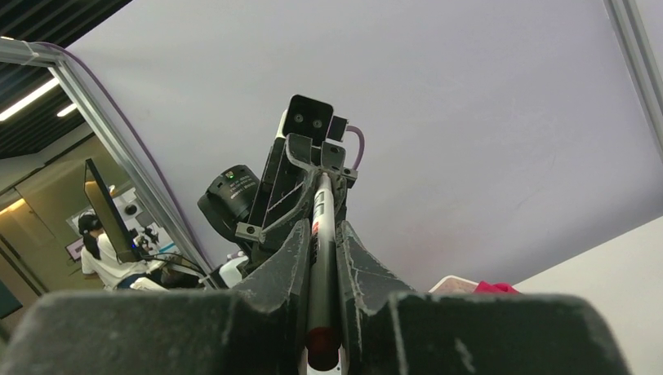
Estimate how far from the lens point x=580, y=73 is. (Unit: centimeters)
approximately 71.7 centimetres

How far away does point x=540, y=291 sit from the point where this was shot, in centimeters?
approximately 73.4 centimetres

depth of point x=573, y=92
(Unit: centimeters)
approximately 72.7 centimetres

